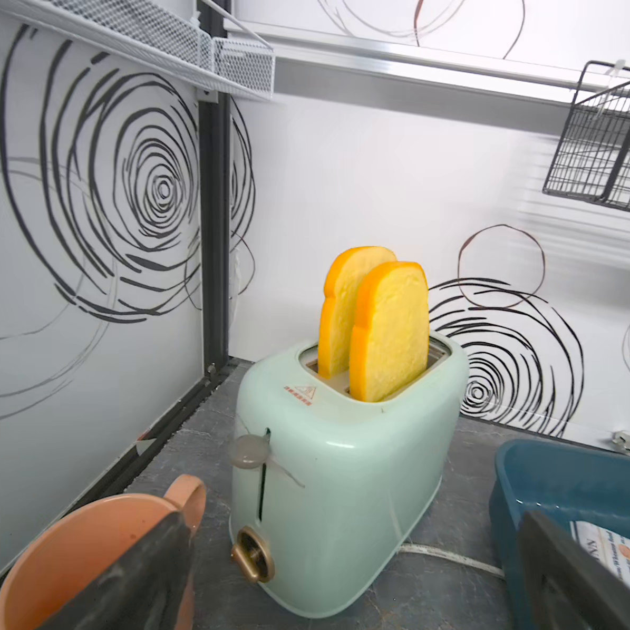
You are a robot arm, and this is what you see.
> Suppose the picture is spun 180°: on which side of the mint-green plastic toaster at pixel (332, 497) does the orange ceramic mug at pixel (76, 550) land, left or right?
Right
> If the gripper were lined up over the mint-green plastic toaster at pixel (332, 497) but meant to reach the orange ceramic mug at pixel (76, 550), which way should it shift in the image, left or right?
Left
